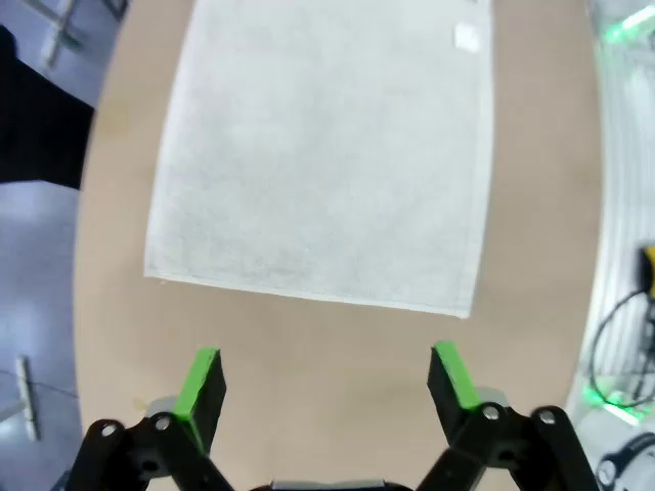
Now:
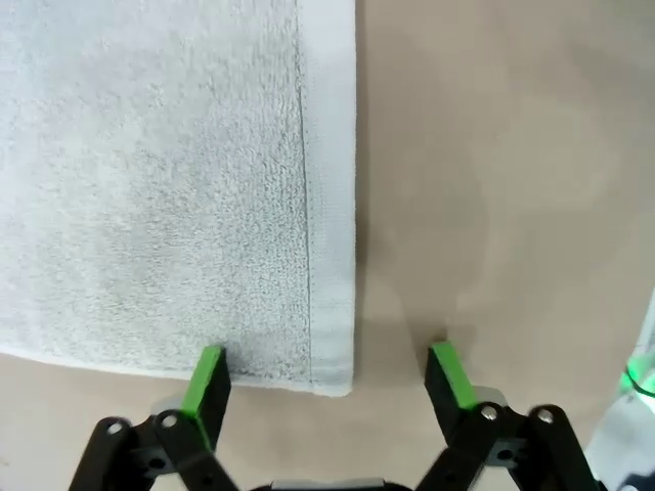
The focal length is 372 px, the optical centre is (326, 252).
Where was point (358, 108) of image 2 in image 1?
[486, 209]
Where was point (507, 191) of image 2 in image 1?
[528, 242]
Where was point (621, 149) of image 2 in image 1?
[571, 231]
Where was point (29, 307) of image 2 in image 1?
[312, 264]
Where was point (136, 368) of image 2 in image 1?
[372, 302]
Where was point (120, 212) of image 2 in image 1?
[395, 227]
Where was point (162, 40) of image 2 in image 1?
[427, 168]
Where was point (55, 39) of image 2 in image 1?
[376, 147]
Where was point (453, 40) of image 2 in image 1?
[516, 190]
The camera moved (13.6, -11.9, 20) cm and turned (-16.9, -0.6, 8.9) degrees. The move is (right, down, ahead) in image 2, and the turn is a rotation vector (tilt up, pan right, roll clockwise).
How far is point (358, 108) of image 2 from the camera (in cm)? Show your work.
Same point in image 1: (486, 209)
Lens distortion: too large to triangulate
Estimated depth: about 11.2 cm
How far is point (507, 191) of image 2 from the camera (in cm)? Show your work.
Same point in image 1: (528, 242)
Lens distortion: too large to triangulate
Estimated depth: about 11.9 cm
